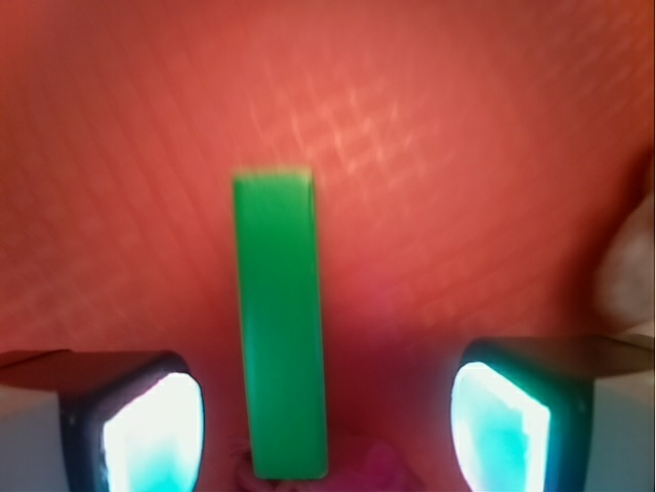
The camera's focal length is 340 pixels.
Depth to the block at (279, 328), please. Maybe 7.8 centimeters.
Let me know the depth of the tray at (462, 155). The tray at (462, 155) sits about 9.4 centimeters away.
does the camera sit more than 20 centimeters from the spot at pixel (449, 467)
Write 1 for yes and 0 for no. 0
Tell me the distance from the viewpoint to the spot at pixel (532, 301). Roughly 9.8 centimeters.
